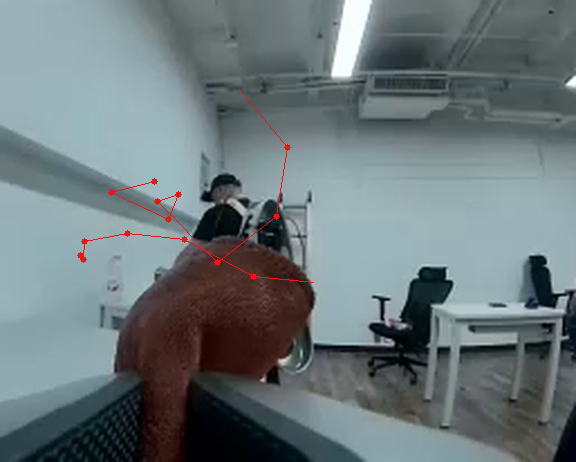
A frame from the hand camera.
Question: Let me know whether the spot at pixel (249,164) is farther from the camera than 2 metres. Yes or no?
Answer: Yes

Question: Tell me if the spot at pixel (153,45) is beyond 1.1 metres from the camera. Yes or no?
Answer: Yes

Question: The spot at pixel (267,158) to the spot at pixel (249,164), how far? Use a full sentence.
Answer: The real-world distance between the spot at pixel (267,158) and the spot at pixel (249,164) is approximately 0.22 metres.

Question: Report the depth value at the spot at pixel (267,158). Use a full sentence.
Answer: The distance between the lens and the spot at pixel (267,158) is 3.90 metres.

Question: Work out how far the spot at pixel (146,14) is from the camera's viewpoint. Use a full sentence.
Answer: From the viewpoint of this photo, the spot at pixel (146,14) is 1.90 metres away.

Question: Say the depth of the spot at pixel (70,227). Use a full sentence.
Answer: Relative to the camera, the spot at pixel (70,227) sits at a depth of 1.36 metres.

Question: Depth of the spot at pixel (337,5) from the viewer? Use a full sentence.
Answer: The scene depth at the spot at pixel (337,5) is 2.61 metres.

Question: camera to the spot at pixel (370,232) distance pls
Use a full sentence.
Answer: The range from the camera to the spot at pixel (370,232) is 3.85 metres.

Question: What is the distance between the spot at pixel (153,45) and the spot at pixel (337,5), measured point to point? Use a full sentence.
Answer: In the real scene, the spot at pixel (153,45) and the spot at pixel (337,5) are separated by 1.61 metres, point to point.

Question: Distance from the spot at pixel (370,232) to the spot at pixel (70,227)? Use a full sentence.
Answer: Taking depth into account, the spot at pixel (70,227) and the spot at pixel (370,232) are 3.14 metres apart.

